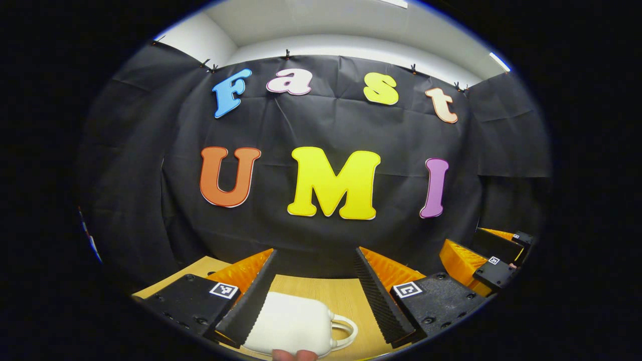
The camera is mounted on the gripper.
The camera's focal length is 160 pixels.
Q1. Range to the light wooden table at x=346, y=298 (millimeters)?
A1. 427 mm

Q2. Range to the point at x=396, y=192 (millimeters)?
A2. 569 mm

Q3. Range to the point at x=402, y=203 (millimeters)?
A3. 565 mm

